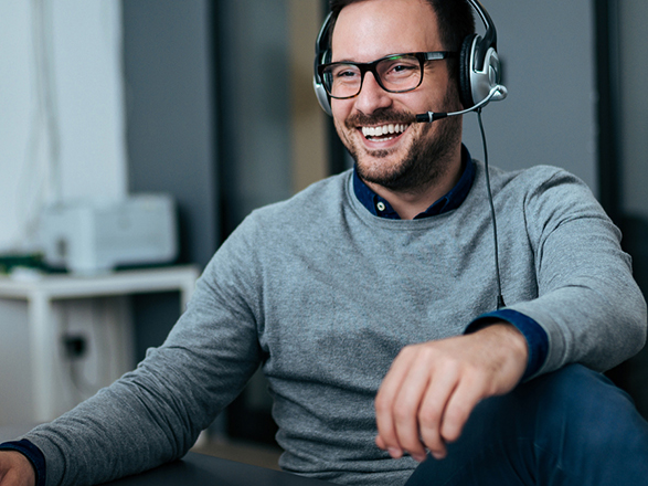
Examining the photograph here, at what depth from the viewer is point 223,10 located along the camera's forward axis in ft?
12.7

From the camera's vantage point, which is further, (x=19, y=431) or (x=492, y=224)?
(x=492, y=224)

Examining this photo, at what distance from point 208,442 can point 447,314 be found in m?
2.83

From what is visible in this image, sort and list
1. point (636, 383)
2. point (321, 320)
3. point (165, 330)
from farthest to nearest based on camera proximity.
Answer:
point (165, 330) > point (636, 383) > point (321, 320)

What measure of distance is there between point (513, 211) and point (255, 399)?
8.90 feet

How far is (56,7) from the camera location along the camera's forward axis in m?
3.97

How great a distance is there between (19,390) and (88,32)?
1395 millimetres

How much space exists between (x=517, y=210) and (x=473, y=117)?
4.53ft

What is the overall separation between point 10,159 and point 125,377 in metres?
3.03

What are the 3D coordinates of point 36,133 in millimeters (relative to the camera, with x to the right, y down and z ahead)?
(-1088, -416, 3967)

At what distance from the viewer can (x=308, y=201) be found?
1.37 metres

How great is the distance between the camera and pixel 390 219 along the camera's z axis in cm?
130

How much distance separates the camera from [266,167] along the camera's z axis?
150 inches

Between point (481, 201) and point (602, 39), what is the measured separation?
1.60 metres

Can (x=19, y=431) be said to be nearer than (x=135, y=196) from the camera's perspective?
Yes

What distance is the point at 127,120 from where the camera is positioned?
419cm

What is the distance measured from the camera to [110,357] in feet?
13.7

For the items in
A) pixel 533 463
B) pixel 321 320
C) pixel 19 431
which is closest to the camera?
pixel 533 463

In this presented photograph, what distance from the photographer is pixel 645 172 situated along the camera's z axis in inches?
108

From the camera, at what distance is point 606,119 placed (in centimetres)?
276

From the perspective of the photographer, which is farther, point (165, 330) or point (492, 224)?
point (165, 330)

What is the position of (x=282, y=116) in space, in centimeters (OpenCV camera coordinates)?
(-15, -45, 373)

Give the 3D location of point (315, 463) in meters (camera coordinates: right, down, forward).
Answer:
(-0.01, 0.25, 1.21)
